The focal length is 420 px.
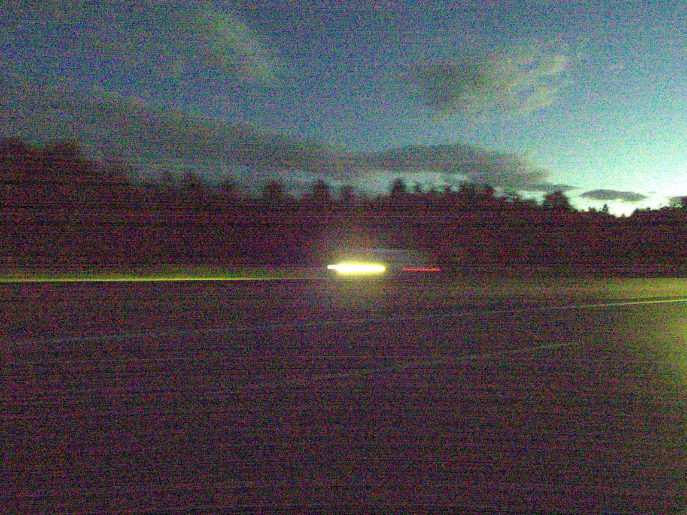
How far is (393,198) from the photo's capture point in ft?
216

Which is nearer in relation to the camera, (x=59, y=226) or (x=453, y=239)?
(x=59, y=226)

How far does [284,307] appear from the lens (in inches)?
397

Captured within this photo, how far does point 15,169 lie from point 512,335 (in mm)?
50100

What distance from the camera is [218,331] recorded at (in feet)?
26.2

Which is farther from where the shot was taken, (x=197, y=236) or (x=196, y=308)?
(x=197, y=236)

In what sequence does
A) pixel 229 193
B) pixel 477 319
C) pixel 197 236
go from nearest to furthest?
pixel 477 319 → pixel 197 236 → pixel 229 193

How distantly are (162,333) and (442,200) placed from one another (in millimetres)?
65601

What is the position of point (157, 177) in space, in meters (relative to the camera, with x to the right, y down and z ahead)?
(-22.79, -9.38, 53.00)

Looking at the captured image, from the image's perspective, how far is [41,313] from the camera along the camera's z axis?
26.2 feet

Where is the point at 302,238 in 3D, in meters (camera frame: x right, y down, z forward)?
(-5.57, -2.43, 57.89)

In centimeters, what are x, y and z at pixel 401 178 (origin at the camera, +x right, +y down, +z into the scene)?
(900, -1182, 6529)

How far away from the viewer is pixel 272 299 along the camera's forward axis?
10.1 metres

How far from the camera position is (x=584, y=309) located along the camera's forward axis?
12.4 metres

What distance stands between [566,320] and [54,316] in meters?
11.0

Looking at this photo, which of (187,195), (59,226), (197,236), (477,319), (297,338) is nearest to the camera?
(297,338)

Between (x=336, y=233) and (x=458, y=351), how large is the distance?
50.6 meters

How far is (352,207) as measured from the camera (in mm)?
62149

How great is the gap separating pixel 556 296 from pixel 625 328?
19.0ft

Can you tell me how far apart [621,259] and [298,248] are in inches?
2122

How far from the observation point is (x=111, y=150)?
4700 cm

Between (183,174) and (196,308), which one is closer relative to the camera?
(196,308)

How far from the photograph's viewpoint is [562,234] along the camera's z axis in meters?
61.4
